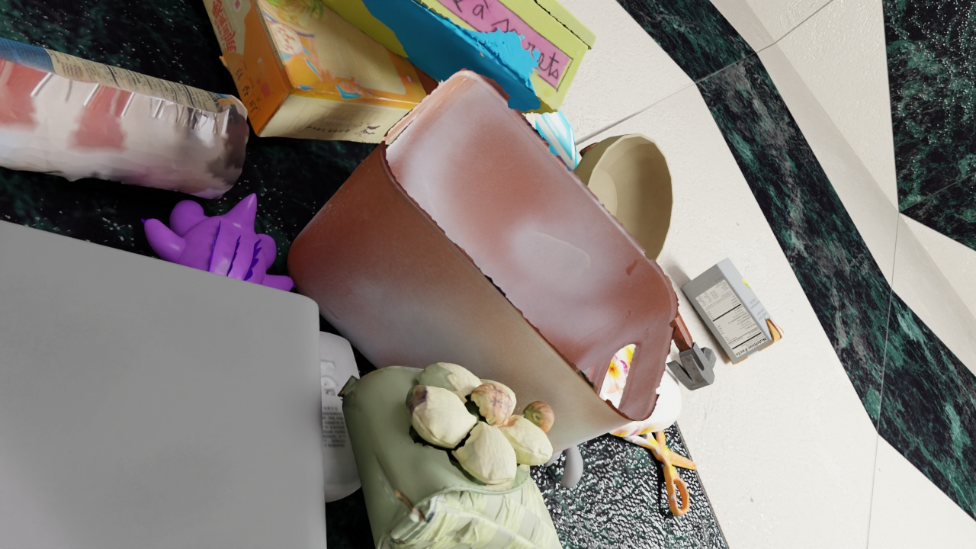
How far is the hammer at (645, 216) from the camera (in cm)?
78.2
